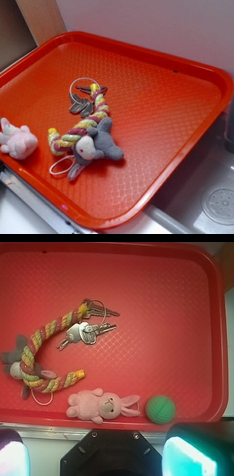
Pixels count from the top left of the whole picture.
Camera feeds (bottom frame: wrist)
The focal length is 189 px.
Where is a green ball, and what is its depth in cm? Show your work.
Location: (160, 408)
Edges: (146, 409), (175, 409)
Apparent span = 175 − 146 = 29 px
Physical span ≈ 4.1 cm
Distance from the camera = focal length × physical span / apparent span = 189 × 4.1 / 29 = 26.7 cm
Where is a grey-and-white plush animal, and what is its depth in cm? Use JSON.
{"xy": [11, 356], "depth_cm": 26.6}
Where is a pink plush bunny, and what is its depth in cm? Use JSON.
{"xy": [99, 404], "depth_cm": 26.6}
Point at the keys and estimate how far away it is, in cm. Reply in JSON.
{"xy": [85, 332], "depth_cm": 29.4}
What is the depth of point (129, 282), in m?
0.306
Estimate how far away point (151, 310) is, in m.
0.301
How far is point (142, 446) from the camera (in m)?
0.266
